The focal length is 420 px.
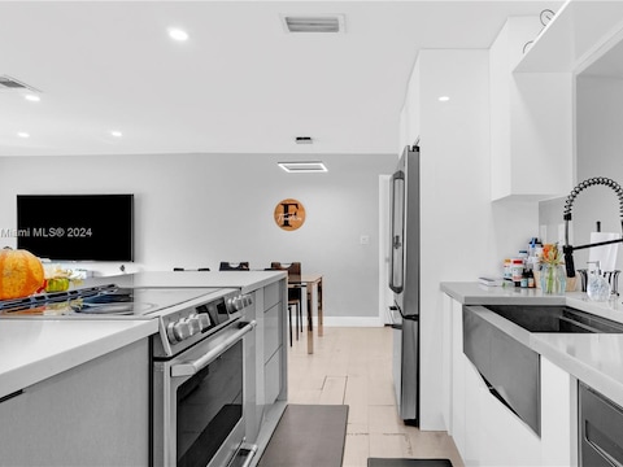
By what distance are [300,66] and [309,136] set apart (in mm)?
2086

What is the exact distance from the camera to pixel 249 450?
1843mm

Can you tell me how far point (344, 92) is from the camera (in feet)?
11.8

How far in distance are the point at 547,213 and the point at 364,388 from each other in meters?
1.89

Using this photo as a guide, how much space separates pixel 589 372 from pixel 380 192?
5.33m

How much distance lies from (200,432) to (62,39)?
267cm

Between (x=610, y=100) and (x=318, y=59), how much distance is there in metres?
1.85

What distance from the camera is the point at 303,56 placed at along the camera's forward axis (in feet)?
9.54

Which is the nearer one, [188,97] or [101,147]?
[188,97]

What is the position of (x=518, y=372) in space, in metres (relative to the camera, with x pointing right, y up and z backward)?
(0.62, -0.42, -1.20)

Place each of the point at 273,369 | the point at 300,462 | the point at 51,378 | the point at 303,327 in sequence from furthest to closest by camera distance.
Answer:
1. the point at 303,327
2. the point at 273,369
3. the point at 300,462
4. the point at 51,378

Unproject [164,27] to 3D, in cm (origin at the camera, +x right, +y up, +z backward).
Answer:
(-89, 125, -260)

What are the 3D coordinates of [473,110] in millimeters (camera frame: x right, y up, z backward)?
(1036, 785, -2593)

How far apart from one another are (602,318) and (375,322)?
4539mm

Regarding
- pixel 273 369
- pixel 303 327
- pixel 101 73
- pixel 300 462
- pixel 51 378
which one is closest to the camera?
pixel 51 378

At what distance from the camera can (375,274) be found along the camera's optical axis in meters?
5.99

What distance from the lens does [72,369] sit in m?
0.83

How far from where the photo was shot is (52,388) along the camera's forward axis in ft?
2.56

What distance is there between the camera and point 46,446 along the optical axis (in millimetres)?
764

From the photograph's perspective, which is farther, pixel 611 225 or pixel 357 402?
pixel 357 402

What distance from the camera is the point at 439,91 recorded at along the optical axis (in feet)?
8.59

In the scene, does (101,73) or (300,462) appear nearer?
(300,462)

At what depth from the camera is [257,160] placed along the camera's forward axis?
627 centimetres
